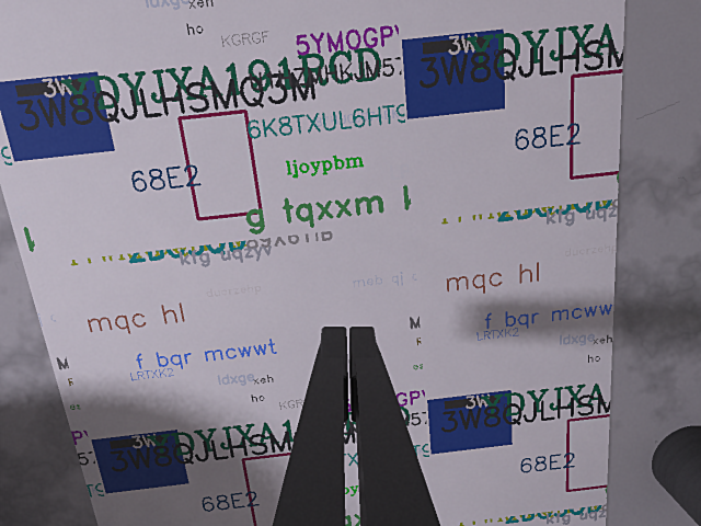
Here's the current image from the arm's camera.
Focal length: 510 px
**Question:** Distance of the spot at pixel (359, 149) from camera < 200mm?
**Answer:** yes

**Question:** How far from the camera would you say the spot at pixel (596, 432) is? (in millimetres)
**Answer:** 208mm

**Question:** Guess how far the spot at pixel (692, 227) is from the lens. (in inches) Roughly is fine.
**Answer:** 7in

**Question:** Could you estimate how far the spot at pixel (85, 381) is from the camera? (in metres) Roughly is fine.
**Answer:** 0.19m

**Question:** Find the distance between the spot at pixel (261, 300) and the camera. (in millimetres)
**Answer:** 186mm

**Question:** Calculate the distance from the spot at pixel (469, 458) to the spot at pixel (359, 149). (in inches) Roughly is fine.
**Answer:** 5in

